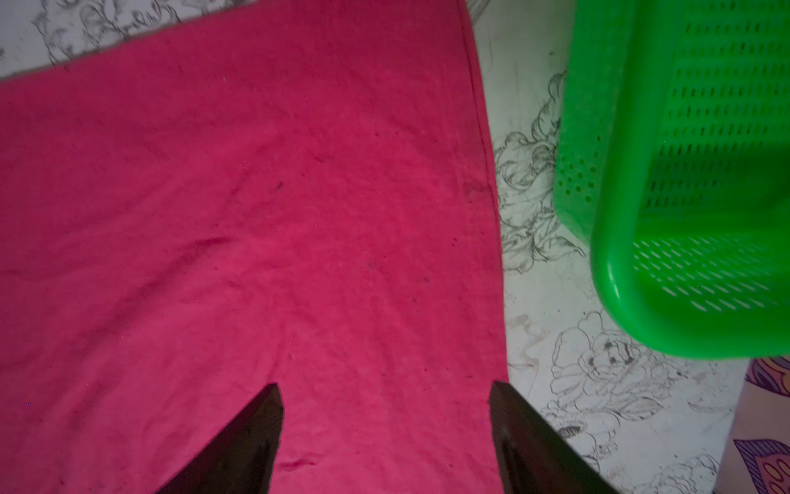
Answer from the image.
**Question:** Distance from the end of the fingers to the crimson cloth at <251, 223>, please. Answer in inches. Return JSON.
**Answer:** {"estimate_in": 6.2}

